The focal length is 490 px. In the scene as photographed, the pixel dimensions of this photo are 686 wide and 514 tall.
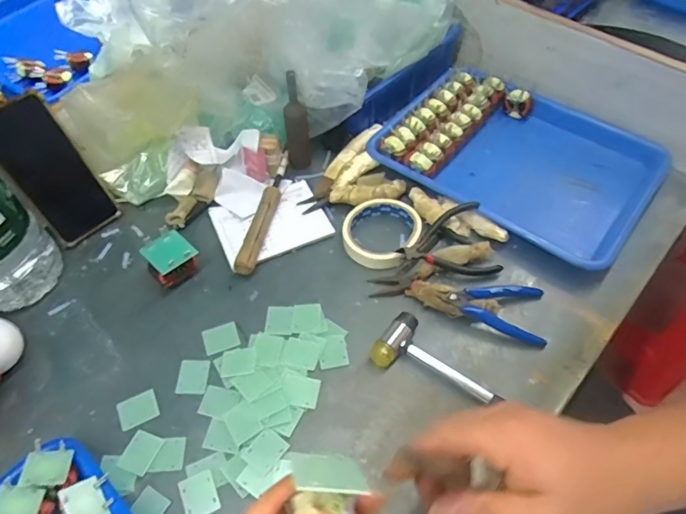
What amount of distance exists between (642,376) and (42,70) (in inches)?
55.65

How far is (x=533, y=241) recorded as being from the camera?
0.566 m

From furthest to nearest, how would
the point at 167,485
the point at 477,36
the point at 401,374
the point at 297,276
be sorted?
the point at 477,36
the point at 297,276
the point at 401,374
the point at 167,485

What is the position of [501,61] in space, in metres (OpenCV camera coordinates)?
(0.243, -0.299, 0.753)

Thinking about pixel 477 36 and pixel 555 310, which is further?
pixel 477 36

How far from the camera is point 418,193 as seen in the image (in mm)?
623

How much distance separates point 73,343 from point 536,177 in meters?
0.597

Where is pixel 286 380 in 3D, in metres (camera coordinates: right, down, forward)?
(-0.057, 0.123, 0.489)

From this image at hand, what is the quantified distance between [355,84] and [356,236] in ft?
0.603

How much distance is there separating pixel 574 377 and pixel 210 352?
371 millimetres

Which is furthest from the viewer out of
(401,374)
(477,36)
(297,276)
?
(477,36)

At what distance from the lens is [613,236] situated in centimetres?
59.0

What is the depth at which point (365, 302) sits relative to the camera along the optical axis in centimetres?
55.0

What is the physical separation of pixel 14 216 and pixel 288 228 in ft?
0.943

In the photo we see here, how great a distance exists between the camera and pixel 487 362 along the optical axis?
0.507 m

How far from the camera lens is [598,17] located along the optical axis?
0.931 m

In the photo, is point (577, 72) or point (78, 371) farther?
point (577, 72)

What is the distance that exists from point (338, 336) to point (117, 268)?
280 millimetres

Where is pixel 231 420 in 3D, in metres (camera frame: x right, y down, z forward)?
(-0.107, 0.157, 0.472)

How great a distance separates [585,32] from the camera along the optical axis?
25.35 inches

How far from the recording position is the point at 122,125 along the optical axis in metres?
0.560

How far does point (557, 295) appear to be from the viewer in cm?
55.3

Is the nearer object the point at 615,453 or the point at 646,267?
the point at 615,453
